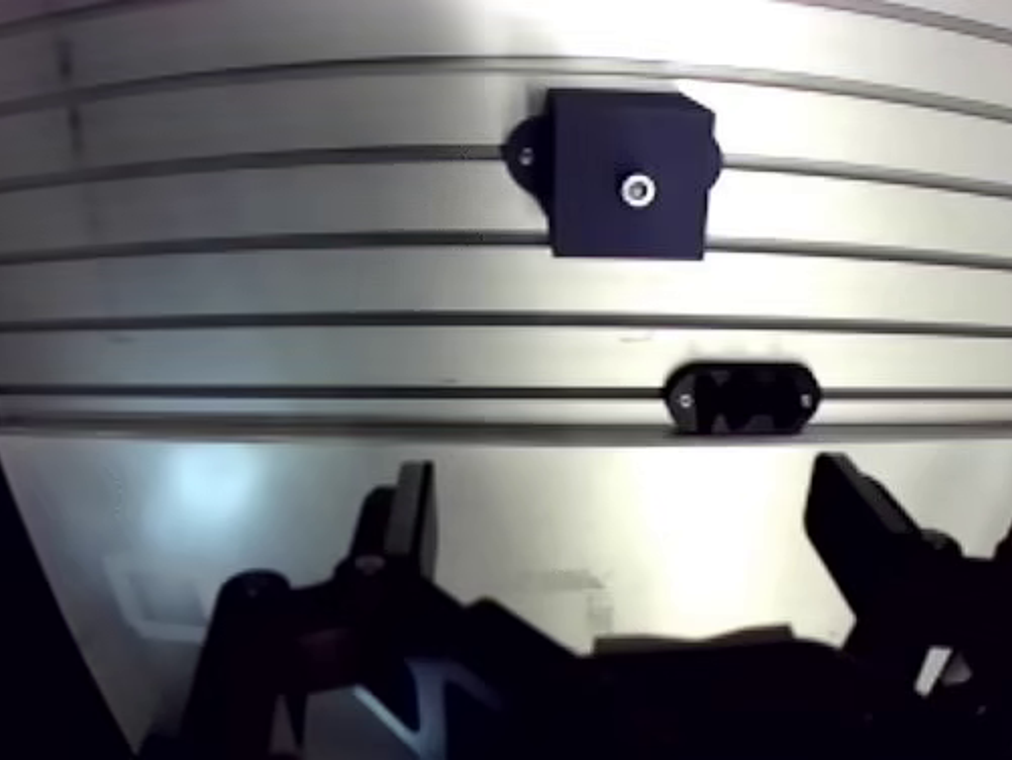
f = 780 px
* **the small black holder - width (inches):** 1.8
* **the dark block at pixel x=627, y=124–the small black holder at pixel x=742, y=399 distance (inches):** 8.1
* **measured depth of the dark block (inches):** 13.1
